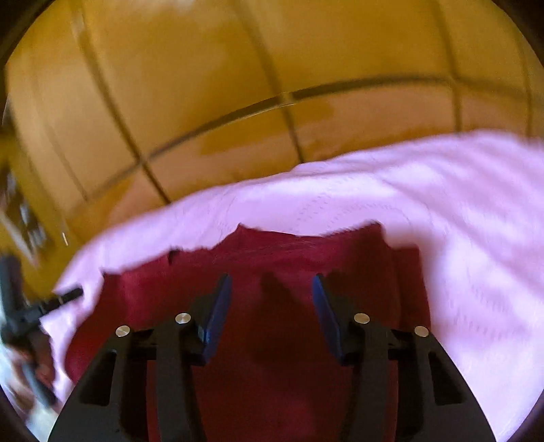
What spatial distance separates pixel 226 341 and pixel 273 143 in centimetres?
35.9

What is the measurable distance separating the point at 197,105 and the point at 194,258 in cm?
30.5

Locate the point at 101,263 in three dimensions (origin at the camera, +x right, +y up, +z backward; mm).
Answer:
(-456, -90, -425)

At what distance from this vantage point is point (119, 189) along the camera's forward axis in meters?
0.526

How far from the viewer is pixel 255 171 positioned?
446 millimetres

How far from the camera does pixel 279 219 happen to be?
0.279 meters

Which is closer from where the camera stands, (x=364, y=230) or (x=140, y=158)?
(x=364, y=230)

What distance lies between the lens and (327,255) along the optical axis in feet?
0.657

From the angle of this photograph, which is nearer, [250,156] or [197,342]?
[197,342]

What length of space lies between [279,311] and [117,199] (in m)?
0.662

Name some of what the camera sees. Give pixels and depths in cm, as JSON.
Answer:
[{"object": "pink sheet", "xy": [442, 221], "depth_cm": 17.6}]

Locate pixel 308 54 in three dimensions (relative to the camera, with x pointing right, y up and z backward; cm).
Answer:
(6.4, 30.1, -26.4)

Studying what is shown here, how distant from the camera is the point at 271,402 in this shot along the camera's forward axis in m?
0.116

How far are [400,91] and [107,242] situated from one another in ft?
2.729

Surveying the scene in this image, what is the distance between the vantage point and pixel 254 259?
0.228 m

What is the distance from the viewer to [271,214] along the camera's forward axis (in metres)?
0.292

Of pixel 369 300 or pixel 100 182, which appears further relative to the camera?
pixel 100 182

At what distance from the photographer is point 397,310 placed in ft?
0.422
